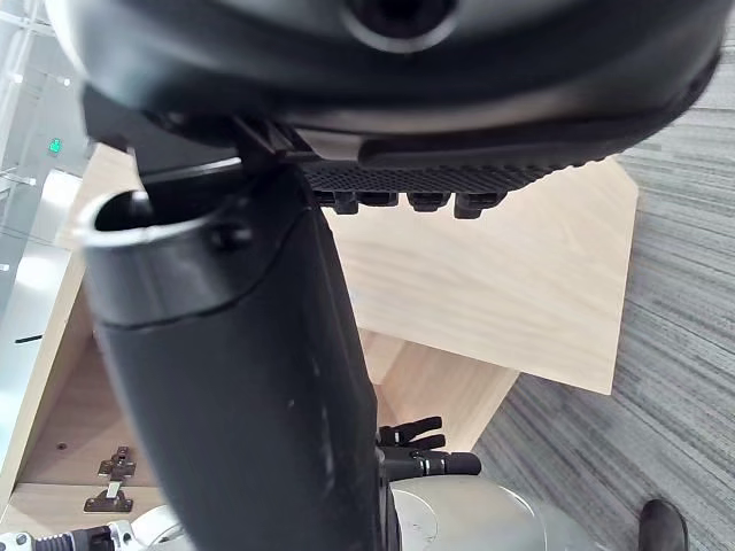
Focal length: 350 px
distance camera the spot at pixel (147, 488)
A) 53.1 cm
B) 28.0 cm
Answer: A
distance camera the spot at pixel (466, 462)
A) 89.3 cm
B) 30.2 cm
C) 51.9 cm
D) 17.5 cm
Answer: B
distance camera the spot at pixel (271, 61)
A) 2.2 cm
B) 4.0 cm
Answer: B
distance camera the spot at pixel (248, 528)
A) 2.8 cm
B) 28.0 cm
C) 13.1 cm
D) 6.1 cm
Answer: D
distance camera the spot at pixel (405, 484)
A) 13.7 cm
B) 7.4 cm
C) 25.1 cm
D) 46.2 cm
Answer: C
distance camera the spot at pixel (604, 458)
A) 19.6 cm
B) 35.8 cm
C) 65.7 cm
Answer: C
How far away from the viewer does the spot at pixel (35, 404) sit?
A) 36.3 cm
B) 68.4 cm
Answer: A
